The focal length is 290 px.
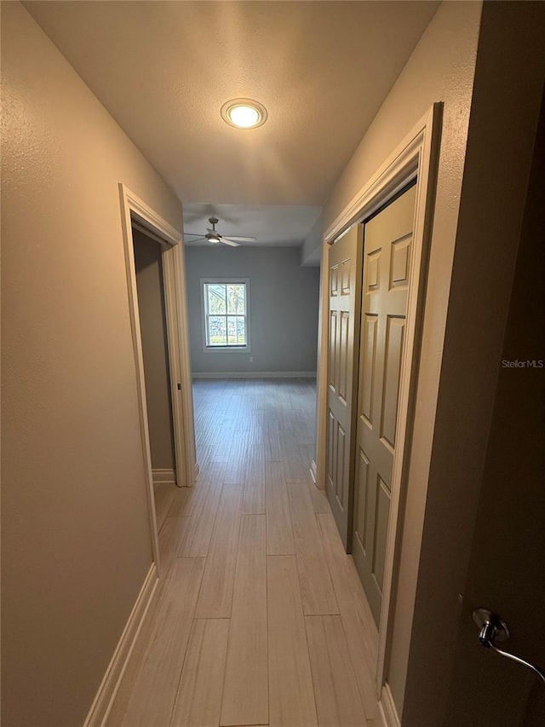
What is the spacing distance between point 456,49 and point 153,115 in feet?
3.72

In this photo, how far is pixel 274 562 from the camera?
1.87m

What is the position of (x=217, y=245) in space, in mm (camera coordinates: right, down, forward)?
(-1135, -2429, 6051)

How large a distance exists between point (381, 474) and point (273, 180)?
6.13ft

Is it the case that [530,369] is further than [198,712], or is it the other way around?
[198,712]

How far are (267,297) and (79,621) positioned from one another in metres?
5.90

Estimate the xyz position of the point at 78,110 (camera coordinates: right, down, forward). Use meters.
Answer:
(-0.68, -0.89, 1.03)

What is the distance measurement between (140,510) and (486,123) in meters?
2.00

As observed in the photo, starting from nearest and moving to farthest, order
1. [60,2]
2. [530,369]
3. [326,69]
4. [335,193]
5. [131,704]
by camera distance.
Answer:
[530,369] < [60,2] < [326,69] < [131,704] < [335,193]

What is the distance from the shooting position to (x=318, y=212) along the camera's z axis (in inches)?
147

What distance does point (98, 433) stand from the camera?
1.17m

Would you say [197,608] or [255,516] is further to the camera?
[255,516]

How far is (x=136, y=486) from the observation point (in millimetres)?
1529

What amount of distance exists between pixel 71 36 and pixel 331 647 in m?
2.53

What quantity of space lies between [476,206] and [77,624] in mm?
1744

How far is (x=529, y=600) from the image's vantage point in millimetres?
590

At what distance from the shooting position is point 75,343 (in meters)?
1.02

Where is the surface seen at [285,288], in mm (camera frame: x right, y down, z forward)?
(288, -1635, 6387)

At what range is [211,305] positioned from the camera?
6.46 meters

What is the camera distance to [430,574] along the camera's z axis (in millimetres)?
847

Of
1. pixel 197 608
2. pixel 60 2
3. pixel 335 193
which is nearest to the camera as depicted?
pixel 60 2

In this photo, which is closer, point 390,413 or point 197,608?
point 390,413

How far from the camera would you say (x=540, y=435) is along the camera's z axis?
1.76 ft
